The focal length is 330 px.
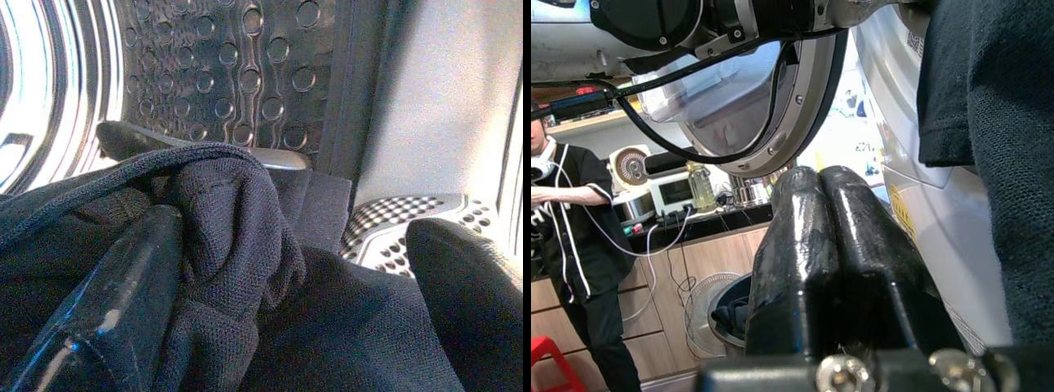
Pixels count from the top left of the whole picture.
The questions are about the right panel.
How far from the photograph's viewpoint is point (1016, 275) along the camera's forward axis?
0.290 ft

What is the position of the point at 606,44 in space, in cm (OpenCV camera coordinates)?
(-12.4, -9.8, 21.1)

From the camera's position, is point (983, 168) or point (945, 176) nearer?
point (983, 168)

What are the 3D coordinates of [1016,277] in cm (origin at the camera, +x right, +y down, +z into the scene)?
(6.1, 2.3, 8.8)

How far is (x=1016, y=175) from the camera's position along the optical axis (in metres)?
0.095

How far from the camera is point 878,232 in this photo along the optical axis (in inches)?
2.50

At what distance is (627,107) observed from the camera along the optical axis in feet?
0.731

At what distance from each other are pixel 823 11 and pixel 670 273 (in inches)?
45.98

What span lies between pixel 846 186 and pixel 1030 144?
62mm

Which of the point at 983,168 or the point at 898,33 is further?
the point at 898,33

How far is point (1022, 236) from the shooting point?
0.285 ft

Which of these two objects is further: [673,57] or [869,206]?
[673,57]

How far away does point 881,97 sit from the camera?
314 mm

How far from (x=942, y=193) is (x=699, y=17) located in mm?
199

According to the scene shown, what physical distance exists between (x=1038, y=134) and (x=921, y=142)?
9.7 cm

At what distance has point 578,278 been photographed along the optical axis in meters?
1.076

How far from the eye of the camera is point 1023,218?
3.44 inches
